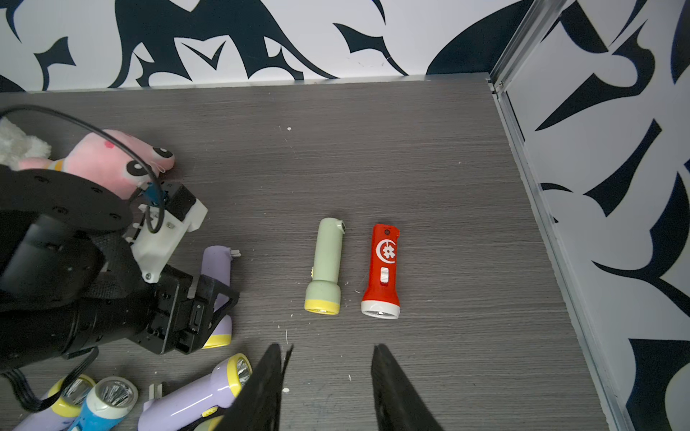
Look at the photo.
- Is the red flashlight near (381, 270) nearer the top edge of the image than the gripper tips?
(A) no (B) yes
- B
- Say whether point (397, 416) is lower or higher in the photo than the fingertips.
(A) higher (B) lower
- B
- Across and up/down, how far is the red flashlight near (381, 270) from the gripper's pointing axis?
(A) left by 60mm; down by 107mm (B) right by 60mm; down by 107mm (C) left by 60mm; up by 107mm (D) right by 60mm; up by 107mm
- B
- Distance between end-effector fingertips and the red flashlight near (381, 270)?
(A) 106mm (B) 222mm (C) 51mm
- B
